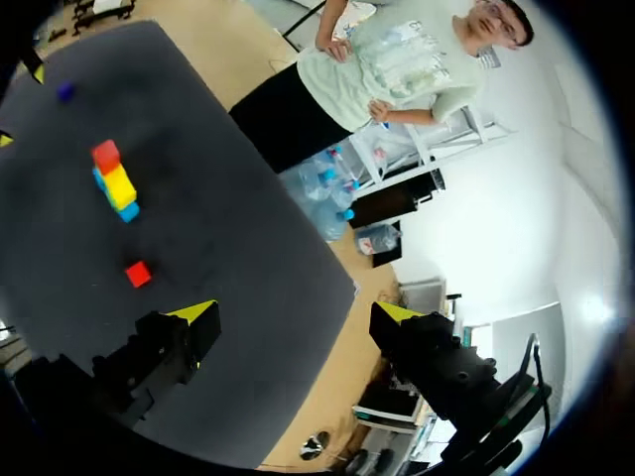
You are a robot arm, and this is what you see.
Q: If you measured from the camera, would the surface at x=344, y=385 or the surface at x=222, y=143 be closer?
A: The surface at x=222, y=143 sits closer.
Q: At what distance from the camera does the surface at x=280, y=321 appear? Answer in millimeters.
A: The camera is 420 mm from the surface at x=280, y=321.
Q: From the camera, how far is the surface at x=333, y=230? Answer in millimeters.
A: Close to 1243 mm.
